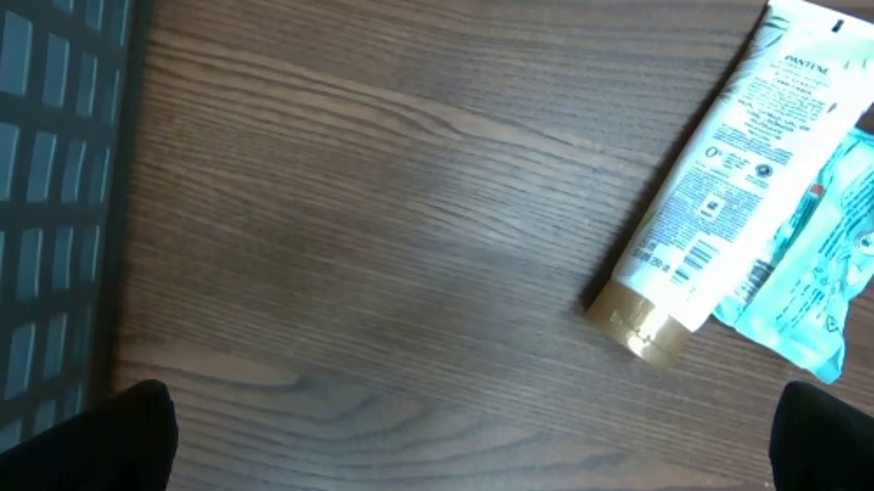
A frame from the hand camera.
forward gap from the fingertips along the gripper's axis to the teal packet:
17.3 cm
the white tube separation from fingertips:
24.6 cm
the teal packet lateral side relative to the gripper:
Right
